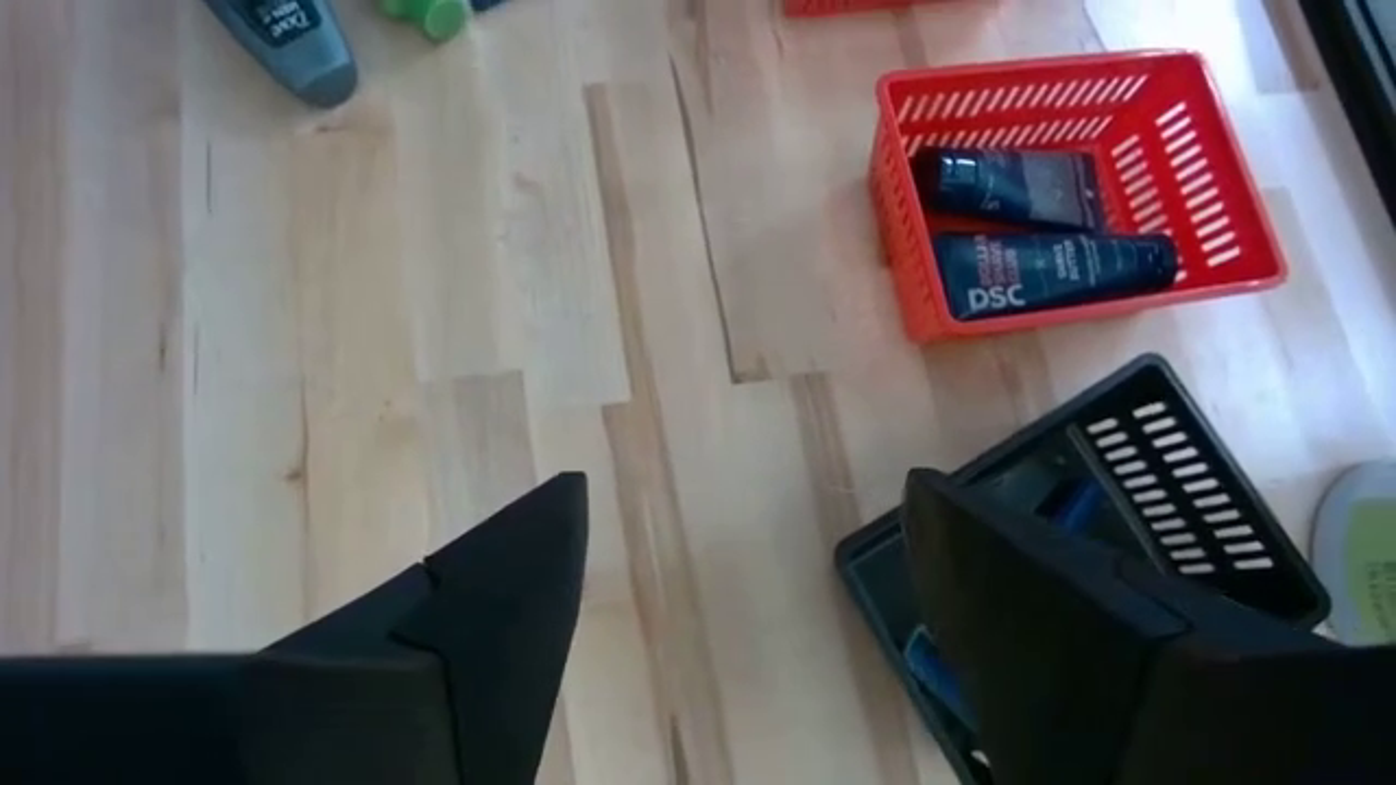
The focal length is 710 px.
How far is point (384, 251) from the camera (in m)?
0.306
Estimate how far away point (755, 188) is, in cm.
33.2
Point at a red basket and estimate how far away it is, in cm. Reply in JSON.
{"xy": [1126, 107], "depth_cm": 33.0}
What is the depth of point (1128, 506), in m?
0.307
